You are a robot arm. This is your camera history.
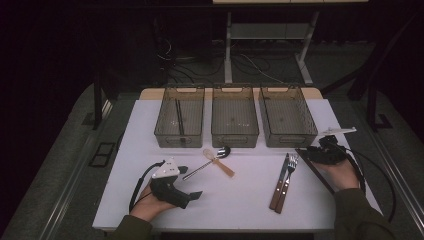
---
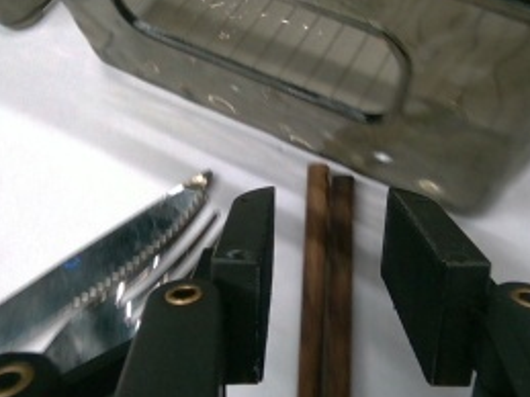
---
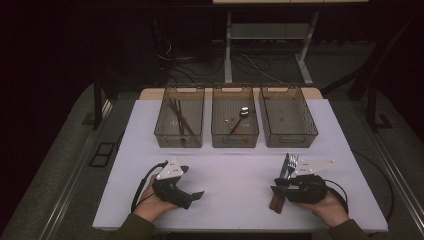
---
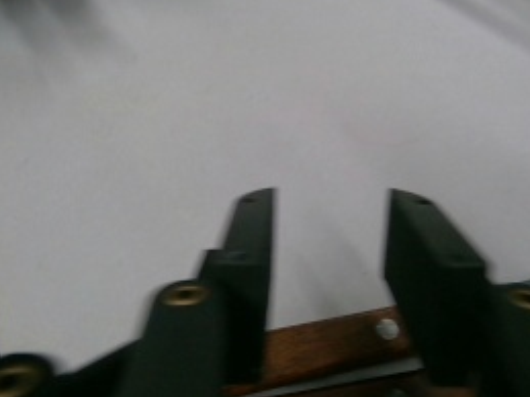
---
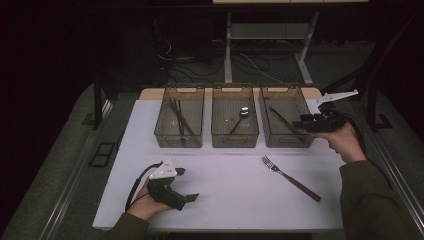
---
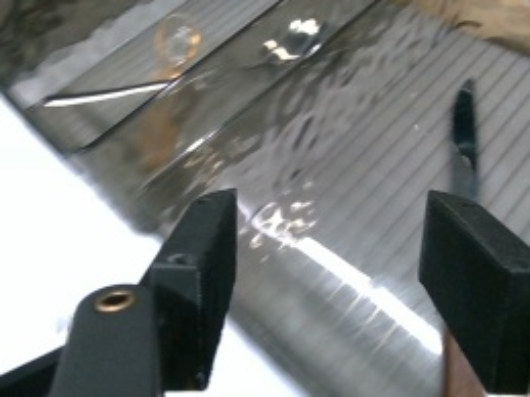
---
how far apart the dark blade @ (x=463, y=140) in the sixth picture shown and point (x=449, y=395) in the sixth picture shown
13.6 centimeters
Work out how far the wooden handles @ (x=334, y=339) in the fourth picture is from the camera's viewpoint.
12.4 centimeters
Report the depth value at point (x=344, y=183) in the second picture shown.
13.9 centimeters
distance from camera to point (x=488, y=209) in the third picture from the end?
14.4 centimeters
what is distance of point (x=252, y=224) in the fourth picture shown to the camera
8.7 centimeters
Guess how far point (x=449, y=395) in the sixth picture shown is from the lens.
18.2 centimeters
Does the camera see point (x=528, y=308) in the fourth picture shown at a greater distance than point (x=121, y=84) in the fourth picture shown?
no
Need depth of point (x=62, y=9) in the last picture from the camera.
32.1 centimeters
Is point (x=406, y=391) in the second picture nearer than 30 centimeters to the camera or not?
yes
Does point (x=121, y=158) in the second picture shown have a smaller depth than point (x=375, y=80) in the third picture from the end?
yes
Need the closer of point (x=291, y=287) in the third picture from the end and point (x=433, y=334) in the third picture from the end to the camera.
point (x=433, y=334) in the third picture from the end
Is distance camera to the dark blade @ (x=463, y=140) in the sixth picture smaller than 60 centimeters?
yes
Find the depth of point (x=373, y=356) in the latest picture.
19.5 centimeters
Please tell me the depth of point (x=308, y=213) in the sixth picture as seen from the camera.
23.7 centimeters
